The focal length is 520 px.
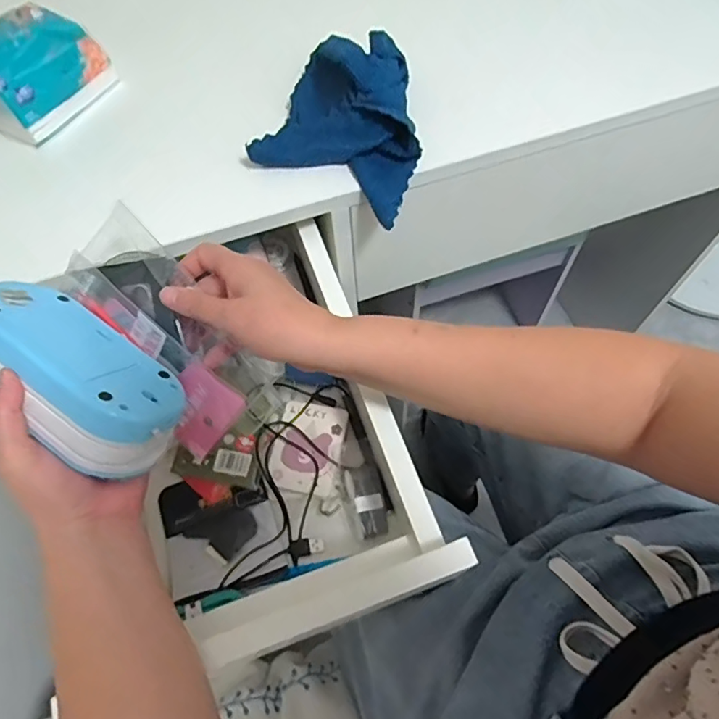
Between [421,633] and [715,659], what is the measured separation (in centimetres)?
23.6

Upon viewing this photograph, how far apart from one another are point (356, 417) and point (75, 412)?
0.24 metres

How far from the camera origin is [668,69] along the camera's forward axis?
84.1 cm

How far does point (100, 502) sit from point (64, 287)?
17.0 centimetres

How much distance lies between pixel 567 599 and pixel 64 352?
38.8 cm

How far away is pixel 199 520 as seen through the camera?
1.544 feet

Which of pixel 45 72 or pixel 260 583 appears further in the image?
pixel 45 72

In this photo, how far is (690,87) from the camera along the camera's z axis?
0.84 metres

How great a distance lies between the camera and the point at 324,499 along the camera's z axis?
46.5 centimetres

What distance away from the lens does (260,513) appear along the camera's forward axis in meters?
0.47

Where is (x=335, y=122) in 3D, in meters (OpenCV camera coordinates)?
(-0.021, -0.213, 0.467)

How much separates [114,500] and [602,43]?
1.03 metres

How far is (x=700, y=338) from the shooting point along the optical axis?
4.213 feet

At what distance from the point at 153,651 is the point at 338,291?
30.5cm

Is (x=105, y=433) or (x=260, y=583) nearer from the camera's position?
(x=105, y=433)

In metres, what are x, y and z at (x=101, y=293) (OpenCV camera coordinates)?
(-0.195, -0.050, 0.392)

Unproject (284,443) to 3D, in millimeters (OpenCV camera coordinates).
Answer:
(-69, 77, 479)

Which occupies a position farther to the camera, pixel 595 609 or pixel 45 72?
pixel 45 72

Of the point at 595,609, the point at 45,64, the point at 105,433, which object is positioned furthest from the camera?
the point at 45,64

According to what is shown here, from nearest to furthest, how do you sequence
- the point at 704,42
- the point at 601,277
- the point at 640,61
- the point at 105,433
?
the point at 105,433 → the point at 704,42 → the point at 640,61 → the point at 601,277

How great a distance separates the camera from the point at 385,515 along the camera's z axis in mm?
452

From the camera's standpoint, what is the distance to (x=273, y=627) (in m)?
0.34

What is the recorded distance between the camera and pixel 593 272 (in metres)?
1.16
